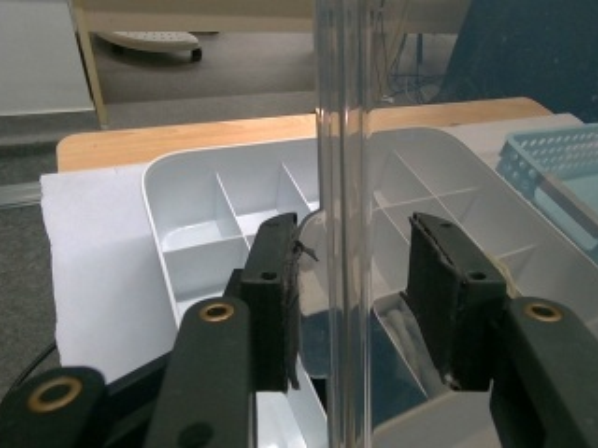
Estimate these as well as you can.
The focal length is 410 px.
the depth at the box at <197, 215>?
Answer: 36.1 cm
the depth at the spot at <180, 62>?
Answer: 182.9 cm
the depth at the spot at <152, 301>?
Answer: 31.5 cm
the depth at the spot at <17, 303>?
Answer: 95.6 cm
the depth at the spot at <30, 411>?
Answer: 5.3 cm
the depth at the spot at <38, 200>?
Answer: 116.5 cm
